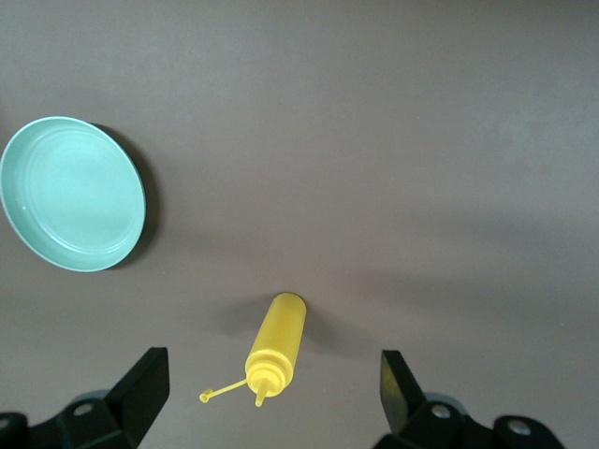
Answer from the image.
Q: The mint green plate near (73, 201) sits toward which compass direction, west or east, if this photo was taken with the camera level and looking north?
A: West
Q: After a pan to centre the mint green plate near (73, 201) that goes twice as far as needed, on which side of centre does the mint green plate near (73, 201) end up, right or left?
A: Right
